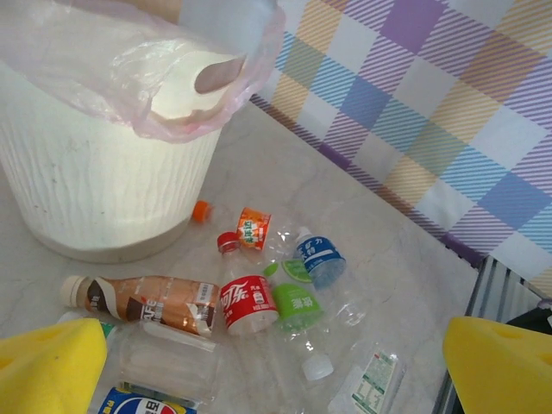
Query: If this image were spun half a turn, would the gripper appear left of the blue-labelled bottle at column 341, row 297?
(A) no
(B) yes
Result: (A)
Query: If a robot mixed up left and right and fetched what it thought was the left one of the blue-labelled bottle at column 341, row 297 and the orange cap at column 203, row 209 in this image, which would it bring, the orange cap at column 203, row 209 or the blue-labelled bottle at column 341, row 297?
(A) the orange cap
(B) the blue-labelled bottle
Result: (B)
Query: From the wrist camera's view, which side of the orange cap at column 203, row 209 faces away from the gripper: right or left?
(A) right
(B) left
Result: (B)
